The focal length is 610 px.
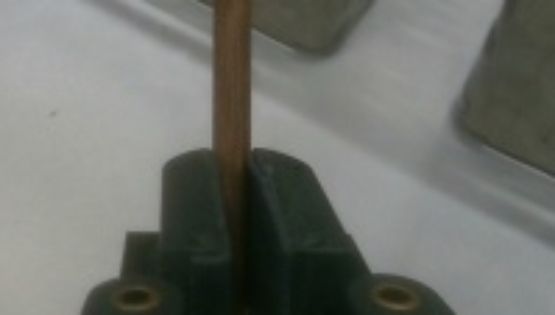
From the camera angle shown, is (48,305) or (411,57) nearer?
(48,305)

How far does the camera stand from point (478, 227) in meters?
0.203

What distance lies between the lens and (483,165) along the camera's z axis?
0.212m

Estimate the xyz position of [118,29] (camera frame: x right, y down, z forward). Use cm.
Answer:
(-6.4, -5.1, 23.6)

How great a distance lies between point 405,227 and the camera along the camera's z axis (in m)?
0.203

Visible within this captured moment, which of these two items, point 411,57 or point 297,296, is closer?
point 297,296

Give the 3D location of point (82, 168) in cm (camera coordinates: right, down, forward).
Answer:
(-7.0, 0.4, 21.1)

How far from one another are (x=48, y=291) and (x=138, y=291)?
0.467ft

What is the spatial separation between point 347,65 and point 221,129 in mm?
147

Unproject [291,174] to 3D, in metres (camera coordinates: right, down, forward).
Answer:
(0.002, 0.002, 0.087)

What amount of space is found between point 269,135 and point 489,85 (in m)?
0.071

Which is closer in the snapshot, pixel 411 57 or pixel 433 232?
pixel 433 232

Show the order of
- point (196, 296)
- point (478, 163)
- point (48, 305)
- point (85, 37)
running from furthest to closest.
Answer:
1. point (85, 37)
2. point (478, 163)
3. point (48, 305)
4. point (196, 296)

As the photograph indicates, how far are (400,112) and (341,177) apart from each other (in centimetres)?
3.2

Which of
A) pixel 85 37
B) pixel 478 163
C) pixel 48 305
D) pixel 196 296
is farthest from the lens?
pixel 85 37

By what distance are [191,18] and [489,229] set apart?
0.131 meters

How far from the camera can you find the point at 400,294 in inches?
2.84

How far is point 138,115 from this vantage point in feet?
0.721

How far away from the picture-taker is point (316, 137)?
216 millimetres

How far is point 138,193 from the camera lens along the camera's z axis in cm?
20.7

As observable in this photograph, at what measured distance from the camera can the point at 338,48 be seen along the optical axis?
0.231 metres

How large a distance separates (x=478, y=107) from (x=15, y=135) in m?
0.160

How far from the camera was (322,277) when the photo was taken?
0.073 m
